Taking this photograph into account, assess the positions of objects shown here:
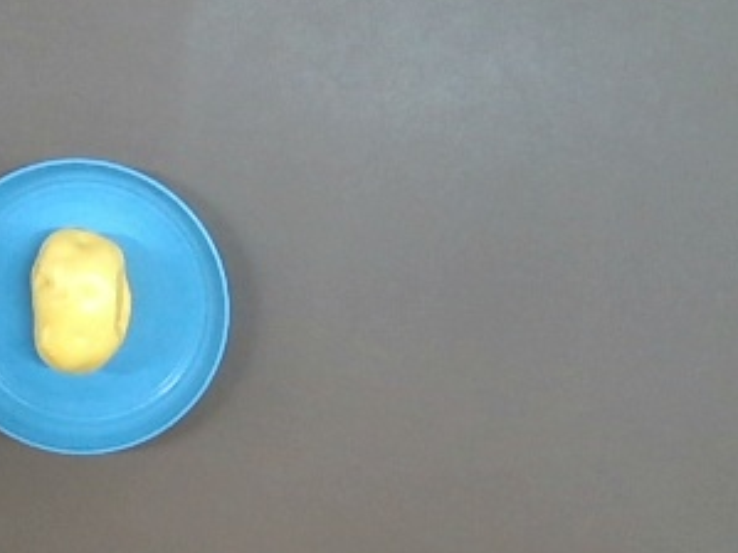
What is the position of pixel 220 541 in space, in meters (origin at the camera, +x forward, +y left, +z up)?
(0.677, 0.107, -0.192)

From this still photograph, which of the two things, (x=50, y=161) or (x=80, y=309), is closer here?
(x=80, y=309)

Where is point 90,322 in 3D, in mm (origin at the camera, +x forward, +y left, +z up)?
(581, 175, -29)

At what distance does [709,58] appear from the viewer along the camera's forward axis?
673 millimetres

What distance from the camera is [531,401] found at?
0.693 metres

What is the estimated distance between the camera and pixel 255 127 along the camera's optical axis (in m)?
0.636

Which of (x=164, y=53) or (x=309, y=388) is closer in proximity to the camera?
(x=164, y=53)

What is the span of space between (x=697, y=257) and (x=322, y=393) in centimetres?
27.4

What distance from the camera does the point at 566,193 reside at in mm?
673

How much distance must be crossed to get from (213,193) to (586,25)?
26.9 centimetres

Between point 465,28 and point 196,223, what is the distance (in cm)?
21.8

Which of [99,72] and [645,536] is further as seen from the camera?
[645,536]

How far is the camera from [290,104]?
637mm

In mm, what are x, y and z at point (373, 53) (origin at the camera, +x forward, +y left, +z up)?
(640, -2, 147)

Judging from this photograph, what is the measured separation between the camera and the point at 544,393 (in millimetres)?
694

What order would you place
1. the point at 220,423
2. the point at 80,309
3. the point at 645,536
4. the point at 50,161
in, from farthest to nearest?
the point at 645,536, the point at 220,423, the point at 50,161, the point at 80,309

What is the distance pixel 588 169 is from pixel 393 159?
0.132 meters

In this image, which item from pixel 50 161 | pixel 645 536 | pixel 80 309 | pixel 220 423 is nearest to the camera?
pixel 80 309

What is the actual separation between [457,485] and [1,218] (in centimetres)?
36.9

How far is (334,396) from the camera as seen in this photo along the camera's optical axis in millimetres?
672

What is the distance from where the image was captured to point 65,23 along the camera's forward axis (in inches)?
23.91

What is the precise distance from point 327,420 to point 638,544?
24.7cm

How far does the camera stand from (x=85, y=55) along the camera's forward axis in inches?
24.10
